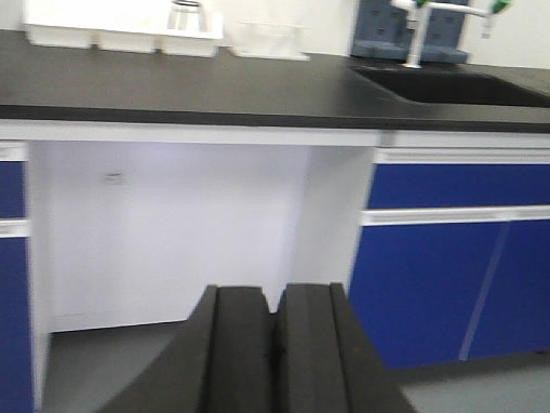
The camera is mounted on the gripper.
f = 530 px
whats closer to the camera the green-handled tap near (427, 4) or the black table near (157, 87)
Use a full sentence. In the comparison between the green-handled tap near (427, 4) and the black table near (157, 87), the closer to the camera is the black table.
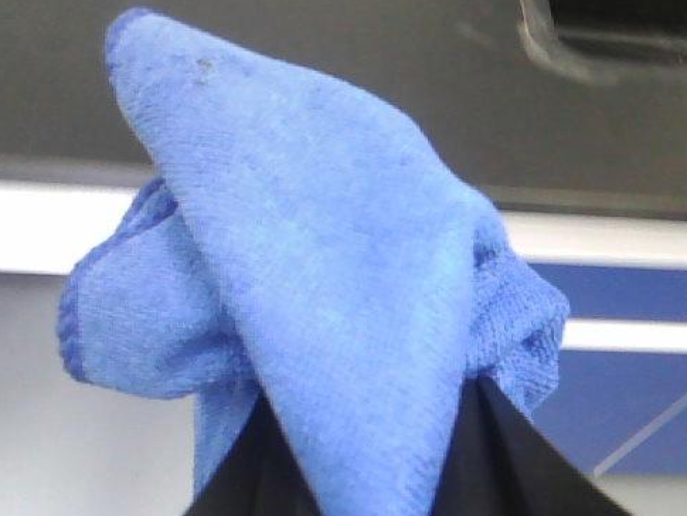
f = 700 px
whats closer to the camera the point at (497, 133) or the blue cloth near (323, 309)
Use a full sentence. In the comparison between the point at (497, 133) and the blue cloth near (323, 309), the closer to the camera is the blue cloth near (323, 309).
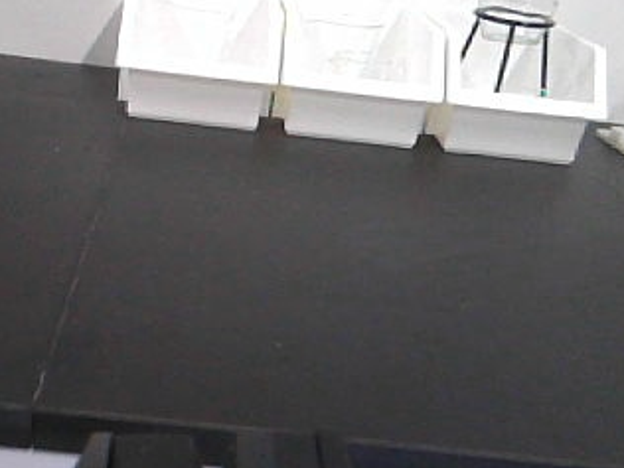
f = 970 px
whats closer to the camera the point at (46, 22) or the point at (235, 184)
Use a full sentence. In the comparison between the point at (46, 22) and the point at (235, 184), the closer to the camera is the point at (235, 184).
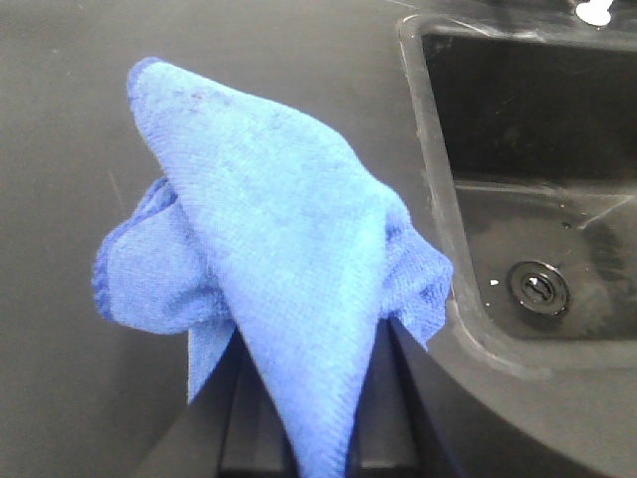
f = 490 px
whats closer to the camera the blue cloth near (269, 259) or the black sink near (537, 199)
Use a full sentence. In the comparison between the blue cloth near (269, 259) and the black sink near (537, 199), the closer to the camera is the blue cloth.
